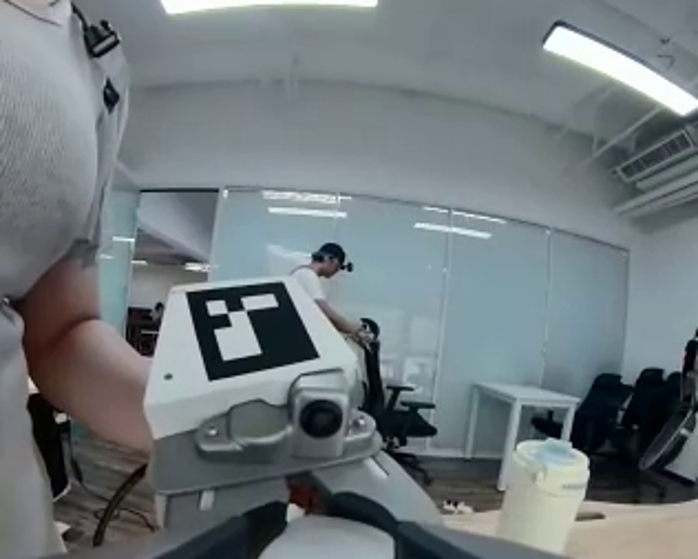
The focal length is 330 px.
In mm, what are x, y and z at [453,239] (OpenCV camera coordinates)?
(996, -396, 3197)

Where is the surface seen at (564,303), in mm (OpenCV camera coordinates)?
(2207, 166, 3153)

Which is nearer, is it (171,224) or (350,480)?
(350,480)

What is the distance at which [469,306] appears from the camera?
10.185ft

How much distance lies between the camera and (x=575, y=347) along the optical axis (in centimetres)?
309.1

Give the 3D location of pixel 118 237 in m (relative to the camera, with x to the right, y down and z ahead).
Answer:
(-2.337, -0.527, 3.043)

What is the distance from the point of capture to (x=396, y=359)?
118.72 inches

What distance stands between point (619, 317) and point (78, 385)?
14.366 feet

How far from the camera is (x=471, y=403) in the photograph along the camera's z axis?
2941 mm

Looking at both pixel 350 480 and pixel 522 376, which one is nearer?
pixel 350 480

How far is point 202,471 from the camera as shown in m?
0.108

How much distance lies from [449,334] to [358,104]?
7.889 feet

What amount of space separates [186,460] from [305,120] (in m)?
3.575

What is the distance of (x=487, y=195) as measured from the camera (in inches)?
127.22

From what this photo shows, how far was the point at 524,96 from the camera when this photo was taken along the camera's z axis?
9.636 feet

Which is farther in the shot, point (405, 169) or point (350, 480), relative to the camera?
point (405, 169)

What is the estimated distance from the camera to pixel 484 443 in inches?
111.06

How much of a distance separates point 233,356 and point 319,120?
3.528 meters

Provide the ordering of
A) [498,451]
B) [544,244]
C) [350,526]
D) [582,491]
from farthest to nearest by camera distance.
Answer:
[544,244] > [498,451] > [582,491] > [350,526]

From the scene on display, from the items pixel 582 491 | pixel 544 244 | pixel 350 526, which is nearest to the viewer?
pixel 350 526

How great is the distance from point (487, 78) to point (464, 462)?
3.509 m

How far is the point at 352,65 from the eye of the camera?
294.6 centimetres

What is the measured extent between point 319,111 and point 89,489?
3.732 m
